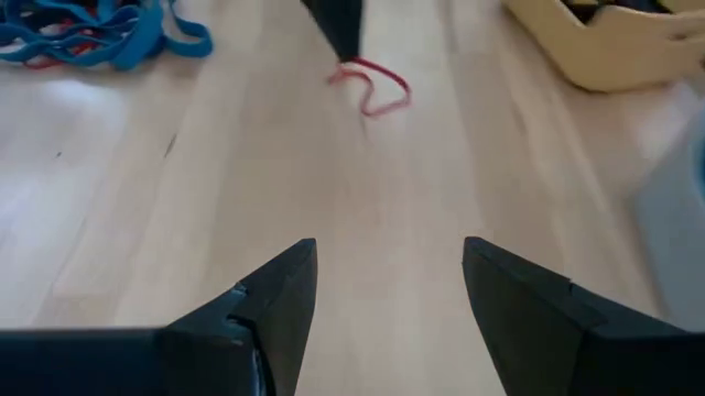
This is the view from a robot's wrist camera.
1. Is my hand over to the right of the yellow basket at (635, 48)?
Options: Yes | No
No
2. From the camera's view, is my hand to the right of the blue strip at (130, 39)?
Options: No | Yes
Yes
3. fingertips short of the yellow basket at (635, 48) after moving the gripper 300 mm forward?
Options: No | Yes
No
